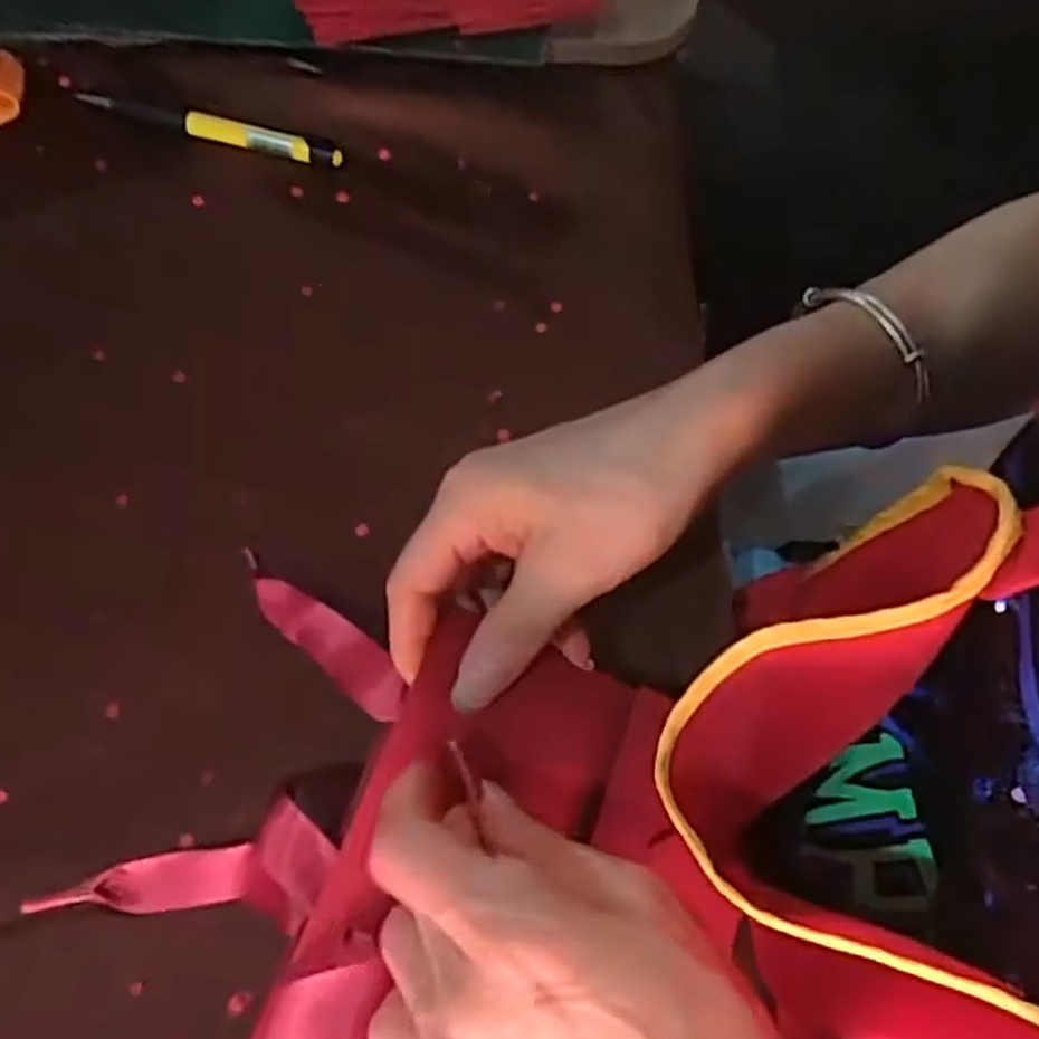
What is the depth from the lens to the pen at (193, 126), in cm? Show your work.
Edge pixels: (75, 95), (343, 159)
Real span across the view ≈ 12.9 cm
Span in pixels = √((343 - 75)² + (159 - 95)²) = 276 px
Focal length ≈ 900 px
Distance from the camera = focal length × real span / span in pixels = 900 × 12.9 / 276 = 42.1 cm
